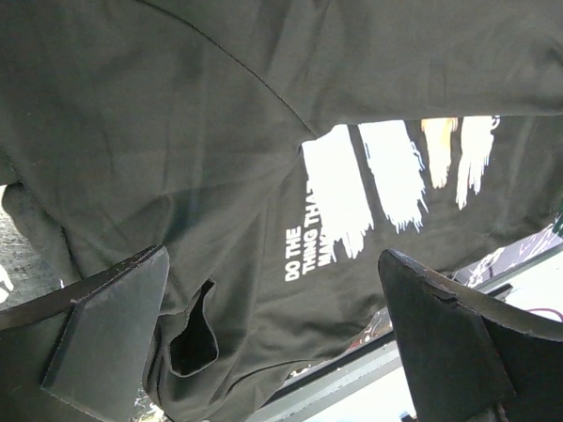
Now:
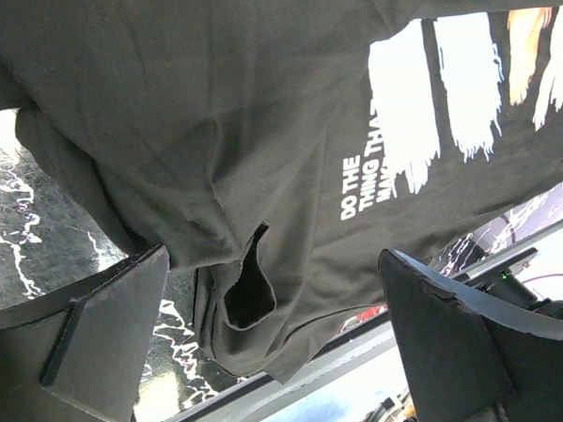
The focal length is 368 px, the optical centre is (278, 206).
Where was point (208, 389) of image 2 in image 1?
hidden
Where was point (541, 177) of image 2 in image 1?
[472, 248]
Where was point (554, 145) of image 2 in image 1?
[479, 221]
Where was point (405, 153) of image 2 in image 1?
[341, 223]
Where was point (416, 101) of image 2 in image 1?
[348, 183]
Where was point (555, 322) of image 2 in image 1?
on the gripper
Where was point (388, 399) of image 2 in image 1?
out of view
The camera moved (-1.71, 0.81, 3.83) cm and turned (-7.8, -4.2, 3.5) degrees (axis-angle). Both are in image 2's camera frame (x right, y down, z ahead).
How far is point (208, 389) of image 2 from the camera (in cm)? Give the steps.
In image 1: hidden, so can't triangulate
Depth ≈ 38.1 cm
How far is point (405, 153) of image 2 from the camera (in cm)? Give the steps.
In image 1: (341, 223)
Lens distortion: small
Without the rotation = (341, 223) rotated by (7.8, 4.2, -3.5) degrees = (369, 168)
Shift in x = 369 − 405 = -36 px
Pixels from centre = 369 − 278 = 91 px
Depth = (focal length × move right − pixels from centre × move ahead) / shift = (368 × (-1.71) − 91 × 3.83) / (-36) = (-629.28 − 348.53) / (-36) = -977.81 / (-36) = 27.2 cm
